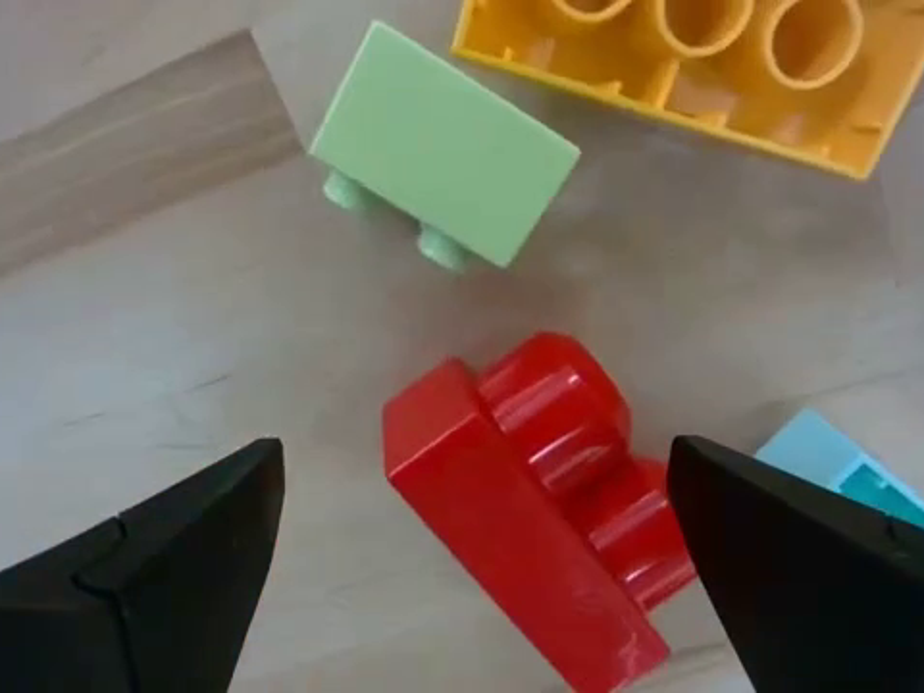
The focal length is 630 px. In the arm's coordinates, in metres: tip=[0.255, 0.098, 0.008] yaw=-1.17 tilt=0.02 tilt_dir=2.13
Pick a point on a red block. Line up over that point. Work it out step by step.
Red block: pixel (543, 511)
Going straight down, the gripper lands at: (480, 460)
Gap right in the picture ≈ 0.010 m
Gap up in the picture ≈ -0.005 m
Picture right, in the arm's axes = (cos(yaw), sin(yaw)) = (cos(-1.17), sin(-1.17)) = (0.390, -0.921)
Picture up, in the arm's axes = (-sin(yaw), cos(yaw)) = (0.921, 0.390)
Move = gap right × picture right + gap up × picture up = 0.010 × (0.390, -0.921) + (-0.005) × (0.921, 0.390) = (-0.001, -0.011) m
Target = tip + move = (0.255, 0.098) + (-0.001, -0.011) = (0.254, 0.087) m
Length of the move = √((-0.001)² + (-0.011)²) = 0.011 m
Lined up before the move (within 0.02 m)? 0.011 < 0.02, so yes
